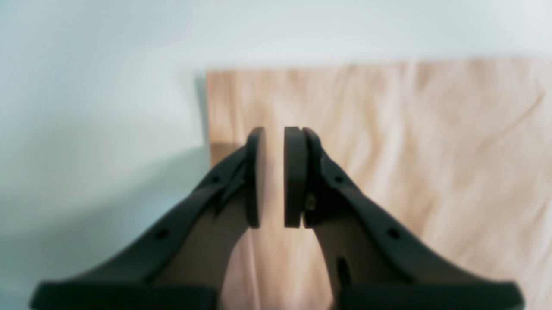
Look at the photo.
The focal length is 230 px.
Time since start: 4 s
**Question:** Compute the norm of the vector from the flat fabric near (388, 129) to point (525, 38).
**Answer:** 127 millimeters

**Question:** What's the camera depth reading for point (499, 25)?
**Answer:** 164 millimeters

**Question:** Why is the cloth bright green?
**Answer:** The cloth isn't green; it's beige.

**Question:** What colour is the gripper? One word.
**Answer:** Black

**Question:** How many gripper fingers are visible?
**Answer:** There are two gripper fingers visible.

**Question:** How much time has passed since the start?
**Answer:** 4 seconds

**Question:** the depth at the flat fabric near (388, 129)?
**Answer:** 149 millimeters

